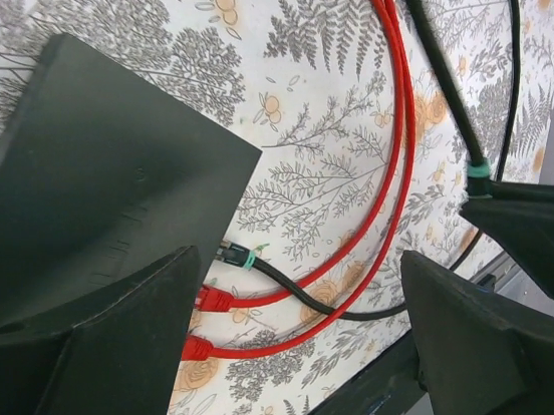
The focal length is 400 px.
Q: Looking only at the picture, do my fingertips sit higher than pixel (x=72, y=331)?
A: yes
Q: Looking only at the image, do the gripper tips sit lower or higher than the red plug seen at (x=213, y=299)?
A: higher
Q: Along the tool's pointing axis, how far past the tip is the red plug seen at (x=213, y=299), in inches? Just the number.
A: 0.8
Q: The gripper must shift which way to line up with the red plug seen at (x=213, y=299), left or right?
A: left
